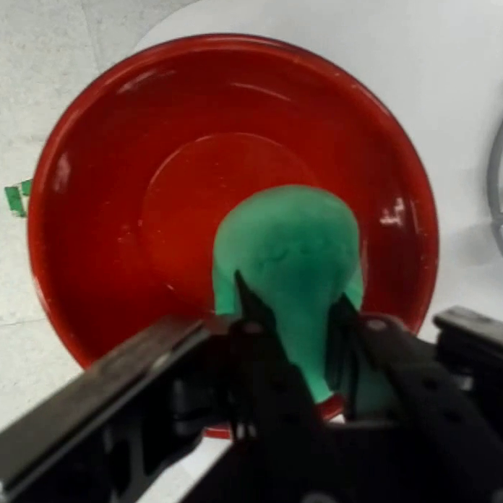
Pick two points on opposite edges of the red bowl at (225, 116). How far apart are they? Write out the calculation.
Real size ≈ 15.1 cm
Edge pixels: (28, 213), (423, 170)
Size in the image = √((423 − 28)² + (213 − 170)²) = 397 px
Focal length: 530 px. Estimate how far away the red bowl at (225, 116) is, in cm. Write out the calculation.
Depth = focal length × real size ÷ size in the image = 530 × 15.1 ÷ 397 = 20.2 cm
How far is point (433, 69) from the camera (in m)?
0.230
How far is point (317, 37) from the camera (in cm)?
24.0
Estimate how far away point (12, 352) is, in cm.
87.4
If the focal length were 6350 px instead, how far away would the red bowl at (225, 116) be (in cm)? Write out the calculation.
Depth = focal length × real size ÷ size in the image = 6350 × 15.1 ÷ 397 = 241.5 cm
